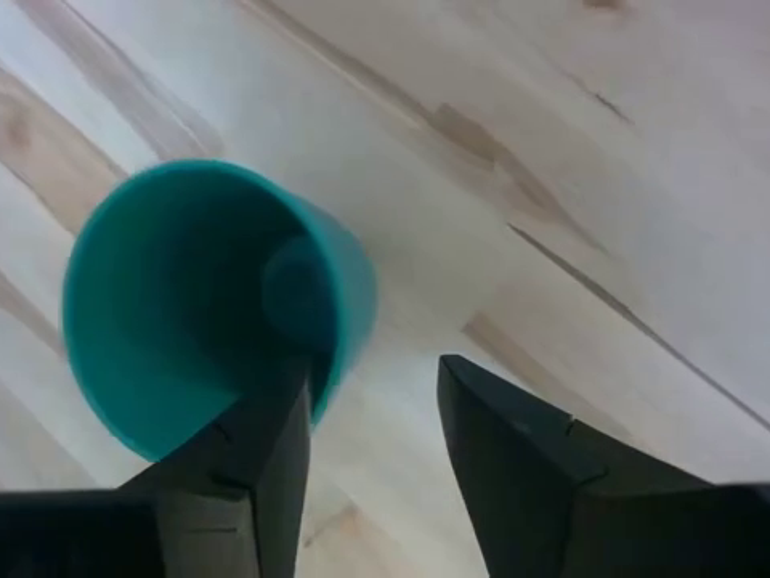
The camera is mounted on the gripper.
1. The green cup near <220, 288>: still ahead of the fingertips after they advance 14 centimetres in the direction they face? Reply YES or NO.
NO
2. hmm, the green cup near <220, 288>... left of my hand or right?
I'm going with left.
